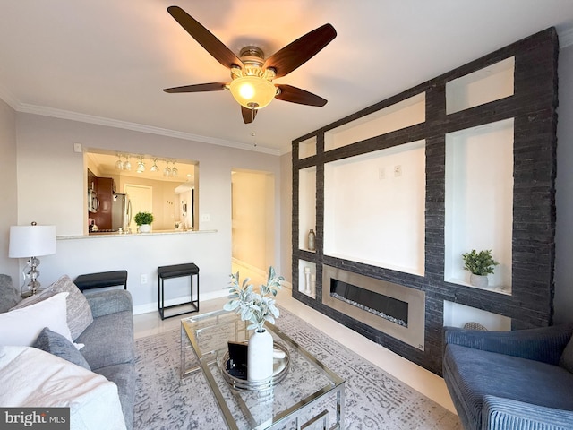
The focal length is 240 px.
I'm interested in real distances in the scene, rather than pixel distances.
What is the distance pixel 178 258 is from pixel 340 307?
7.78 feet

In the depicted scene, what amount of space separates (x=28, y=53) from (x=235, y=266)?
4.90m

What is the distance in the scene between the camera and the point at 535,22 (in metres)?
1.48

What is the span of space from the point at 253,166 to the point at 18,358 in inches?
140

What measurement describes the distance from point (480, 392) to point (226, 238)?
11.1ft

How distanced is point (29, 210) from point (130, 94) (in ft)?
5.75

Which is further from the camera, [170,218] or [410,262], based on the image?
[170,218]

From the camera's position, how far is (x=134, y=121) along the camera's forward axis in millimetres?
3021

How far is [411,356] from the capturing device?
2.24 metres

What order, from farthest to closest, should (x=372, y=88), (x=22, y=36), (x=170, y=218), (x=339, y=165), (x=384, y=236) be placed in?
(x=170, y=218)
(x=339, y=165)
(x=384, y=236)
(x=372, y=88)
(x=22, y=36)

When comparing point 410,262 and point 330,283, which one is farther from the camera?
point 330,283

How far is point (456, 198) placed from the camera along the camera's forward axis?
210 centimetres

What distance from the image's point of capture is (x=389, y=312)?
250cm

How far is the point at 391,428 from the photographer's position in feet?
4.91

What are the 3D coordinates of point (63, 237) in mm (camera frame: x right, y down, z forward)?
(-2573, 263, 2771)

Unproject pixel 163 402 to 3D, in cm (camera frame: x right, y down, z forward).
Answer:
(-86, 131, 167)

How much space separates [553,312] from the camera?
1583 millimetres

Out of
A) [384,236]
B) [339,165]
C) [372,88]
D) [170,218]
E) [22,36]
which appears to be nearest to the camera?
[22,36]

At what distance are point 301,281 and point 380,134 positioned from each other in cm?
234

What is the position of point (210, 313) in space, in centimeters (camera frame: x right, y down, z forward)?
(-68, 89, 216)

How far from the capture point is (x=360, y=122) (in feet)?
9.29

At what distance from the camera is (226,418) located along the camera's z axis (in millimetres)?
1077

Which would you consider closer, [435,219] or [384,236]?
[435,219]
